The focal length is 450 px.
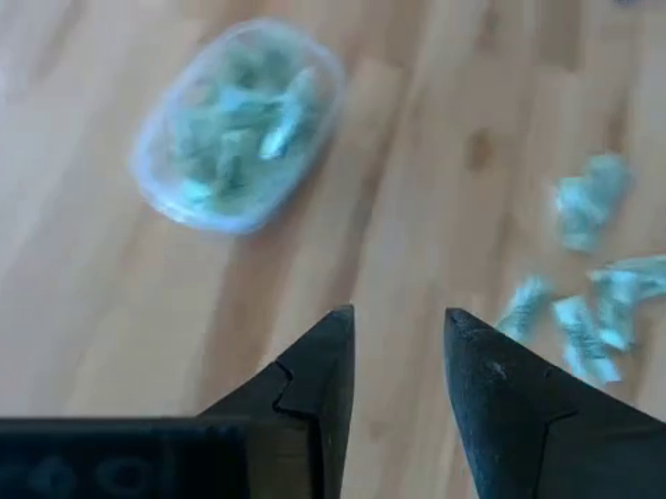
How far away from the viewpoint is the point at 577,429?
0.177 feet

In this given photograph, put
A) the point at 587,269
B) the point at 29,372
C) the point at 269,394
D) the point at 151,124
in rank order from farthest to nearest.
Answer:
the point at 151,124 → the point at 587,269 → the point at 29,372 → the point at 269,394

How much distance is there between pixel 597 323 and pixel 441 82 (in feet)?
0.711

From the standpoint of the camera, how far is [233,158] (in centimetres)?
28.8

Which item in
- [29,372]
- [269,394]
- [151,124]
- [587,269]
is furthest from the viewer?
[151,124]

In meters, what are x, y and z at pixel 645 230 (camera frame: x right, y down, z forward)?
(0.236, -0.014, 0.321)

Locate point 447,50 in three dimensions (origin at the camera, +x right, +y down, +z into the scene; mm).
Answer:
(95, -164, 366)

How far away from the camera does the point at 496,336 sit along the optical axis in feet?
0.283

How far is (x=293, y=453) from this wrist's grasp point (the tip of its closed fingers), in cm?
5.4

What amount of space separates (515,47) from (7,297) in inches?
16.52

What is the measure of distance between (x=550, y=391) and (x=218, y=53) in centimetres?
36.5

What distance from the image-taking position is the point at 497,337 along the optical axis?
0.283 ft

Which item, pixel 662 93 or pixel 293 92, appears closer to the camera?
pixel 293 92

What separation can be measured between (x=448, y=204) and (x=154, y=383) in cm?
23.1

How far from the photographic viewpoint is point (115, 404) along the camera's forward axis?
28.3 cm

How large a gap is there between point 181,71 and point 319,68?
106mm

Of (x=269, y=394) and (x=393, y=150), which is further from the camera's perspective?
(x=393, y=150)

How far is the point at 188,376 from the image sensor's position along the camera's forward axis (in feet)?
0.944

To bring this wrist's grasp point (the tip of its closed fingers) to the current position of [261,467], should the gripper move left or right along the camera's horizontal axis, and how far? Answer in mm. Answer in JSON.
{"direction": "left", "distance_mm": 25}

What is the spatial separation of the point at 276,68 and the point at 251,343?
183 mm

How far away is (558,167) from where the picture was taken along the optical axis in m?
0.335

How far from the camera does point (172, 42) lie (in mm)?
362

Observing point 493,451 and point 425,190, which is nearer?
point 493,451

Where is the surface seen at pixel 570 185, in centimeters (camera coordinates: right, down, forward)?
(17.8, -4.8, 32.4)

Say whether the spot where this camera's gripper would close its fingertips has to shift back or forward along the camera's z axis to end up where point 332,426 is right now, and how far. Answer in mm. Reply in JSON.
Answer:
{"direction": "back", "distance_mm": 27}

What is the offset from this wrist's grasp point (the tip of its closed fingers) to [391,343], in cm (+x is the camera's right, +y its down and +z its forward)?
(2.2, 4.2, 18.7)

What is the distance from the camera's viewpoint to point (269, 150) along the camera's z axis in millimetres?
287
